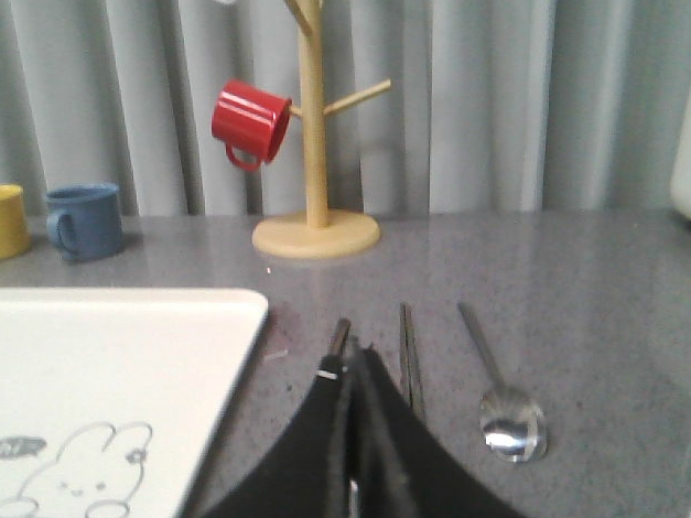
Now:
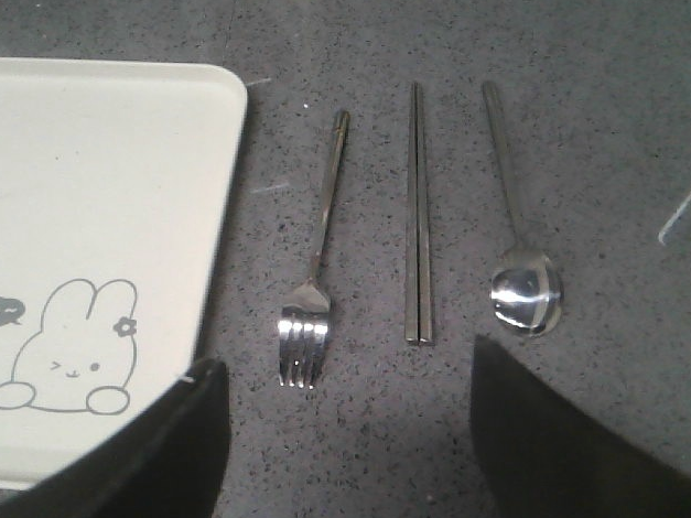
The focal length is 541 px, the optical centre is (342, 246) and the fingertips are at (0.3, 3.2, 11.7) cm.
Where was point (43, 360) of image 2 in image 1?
[52, 482]
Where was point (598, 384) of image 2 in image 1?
[597, 497]
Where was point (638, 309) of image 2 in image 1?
[622, 440]
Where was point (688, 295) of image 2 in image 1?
[665, 429]
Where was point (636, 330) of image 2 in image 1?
[624, 455]
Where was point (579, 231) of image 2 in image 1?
[555, 389]
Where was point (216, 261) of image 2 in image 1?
[228, 412]
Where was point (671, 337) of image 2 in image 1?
[658, 460]
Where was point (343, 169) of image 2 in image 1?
[344, 352]
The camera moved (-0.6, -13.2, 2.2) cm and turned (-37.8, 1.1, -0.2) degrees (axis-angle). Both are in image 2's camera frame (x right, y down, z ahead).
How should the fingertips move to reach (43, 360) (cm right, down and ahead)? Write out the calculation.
In image 1: (52, 482)
Lens distortion: small
Without the rotation = (52, 482) rotated by (37.8, -1.1, 0.2) degrees = (54, 108)
Parallax in y = 108 - 360 = -252 px
Pixels from centre = 108 - 246 = -138 px
Depth = (focal length * move down - pixels from centre * move ahead) / parallax = (541 * (-13.2) - (-138) * 2.2) / (-252) = (-7141.2 - (-303.6)) / (-252) = -6837.6 / (-252) = 27.1 cm
Right of the camera: about -14.8 cm
Down from the camera: about 5.7 cm
Offset = (right, down, depth) - fingertips = (-14.8, 5.7, 27.1) - (0.3, 3.2, 11.7) = (-15.1, 2.5, 15.4) cm
Is that point where the fingertips would close? no
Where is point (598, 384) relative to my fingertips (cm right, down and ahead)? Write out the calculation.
In image 1: (597, 497)
Lens distortion: small
Without the rotation = (597, 497) rotated by (37.8, -1.1, 0.2) degrees = (567, 122)
Parallax in y = 122 - 384 = -262 px
Pixels from centre = 122 - 246 = -124 px
Depth = (focal length * move down - pixels from centre * move ahead) / parallax = (541 * (-13.2) - (-124) * 2.2) / (-262) = (-7141.2 - (-272.8)) / (-262) = -6868.4 / (-262) = 26.2 cm
Right of the camera = (x - centre x) * depth / focal length = (598 - 342) * 26.2 / 541 = 12.4 cm
Down from the camera = (y - centre y) * depth / focal length = (384 - 246) * 26.2 / 541 = 6.7 cm
Offset = (right, down, depth) - fingertips = (12.4, 6.7, 26.2) - (0.3, 3.2, 11.7) = (12.1, 3.5, 14.5) cm
Is that point where the fingertips would close? no
